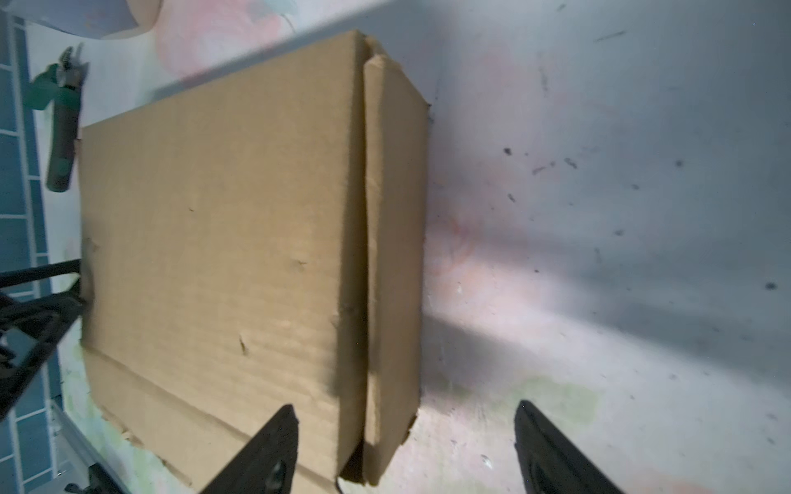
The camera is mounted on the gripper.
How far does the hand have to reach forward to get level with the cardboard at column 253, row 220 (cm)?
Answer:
5.9 centimetres.
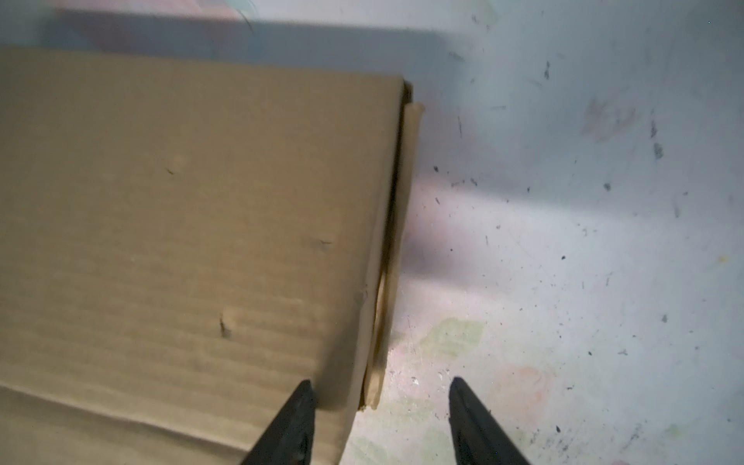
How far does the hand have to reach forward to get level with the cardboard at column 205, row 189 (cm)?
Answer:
5.6 centimetres.
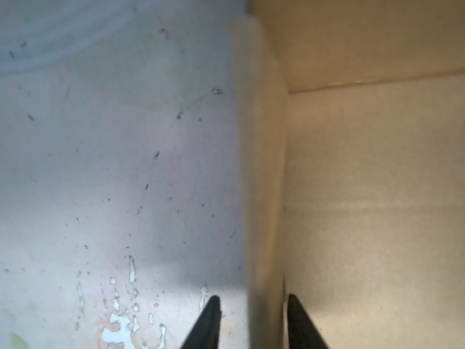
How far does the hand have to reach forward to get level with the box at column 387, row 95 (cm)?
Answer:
2.7 centimetres.
